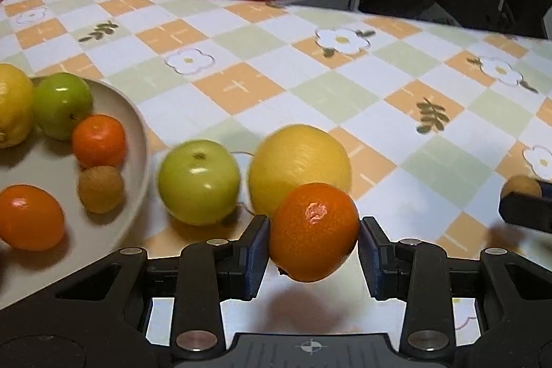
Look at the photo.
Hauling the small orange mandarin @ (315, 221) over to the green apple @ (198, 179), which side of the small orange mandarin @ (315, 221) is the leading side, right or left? Left
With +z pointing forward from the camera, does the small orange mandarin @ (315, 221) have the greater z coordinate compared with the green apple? No
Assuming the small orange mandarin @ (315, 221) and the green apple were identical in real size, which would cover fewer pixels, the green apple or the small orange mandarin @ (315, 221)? The green apple
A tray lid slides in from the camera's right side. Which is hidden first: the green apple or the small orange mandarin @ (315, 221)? The small orange mandarin
